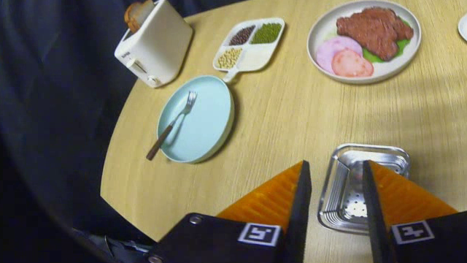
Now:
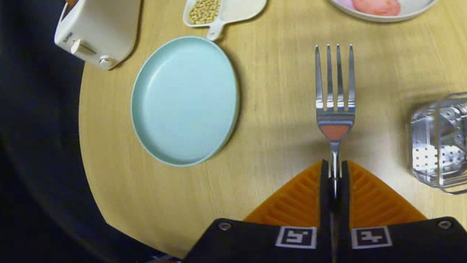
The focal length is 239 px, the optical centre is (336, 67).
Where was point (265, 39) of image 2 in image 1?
[263, 88]
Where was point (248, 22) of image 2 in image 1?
[255, 72]
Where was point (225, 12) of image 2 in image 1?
[241, 62]
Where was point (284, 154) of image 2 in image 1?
[251, 171]
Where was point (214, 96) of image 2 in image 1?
[216, 123]
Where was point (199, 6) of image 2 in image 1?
[226, 55]
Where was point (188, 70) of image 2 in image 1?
[205, 101]
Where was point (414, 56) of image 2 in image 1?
[374, 114]
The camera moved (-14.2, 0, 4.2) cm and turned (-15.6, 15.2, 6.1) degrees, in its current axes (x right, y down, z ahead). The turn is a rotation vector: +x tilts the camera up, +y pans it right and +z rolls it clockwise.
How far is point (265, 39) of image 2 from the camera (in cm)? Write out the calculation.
Same point in image 1: (263, 88)
Lens distortion: small
With the camera's turn undone = (263, 88) rotated by (15.6, -15.2, -6.1) degrees = (184, 33)
Disparity in x = 184 - 265 = -81 px
Pixels from centre = 184 - 336 = -152 px
Depth = (focal length * move right - pixels from centre * move ahead) / disparity = (239 * (-14.2) - (-152) * 4.2) / (-81) = (-3393.8 - (-638.4)) / (-81) = -2755.4 / (-81) = 34.0 cm
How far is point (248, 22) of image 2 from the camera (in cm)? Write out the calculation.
Same point in image 1: (255, 72)
Lens distortion: too large to triangulate
Depth by eye ≈ 35.4 cm
